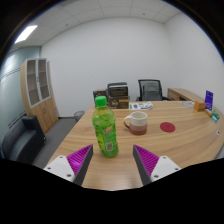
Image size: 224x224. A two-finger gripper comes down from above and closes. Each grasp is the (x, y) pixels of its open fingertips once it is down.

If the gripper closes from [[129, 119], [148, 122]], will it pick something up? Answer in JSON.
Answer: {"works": true}

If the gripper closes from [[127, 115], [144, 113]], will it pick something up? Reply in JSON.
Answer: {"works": false, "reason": "misses"}

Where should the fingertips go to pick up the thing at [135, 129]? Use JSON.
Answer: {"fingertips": [[129, 119], [147, 124]]}

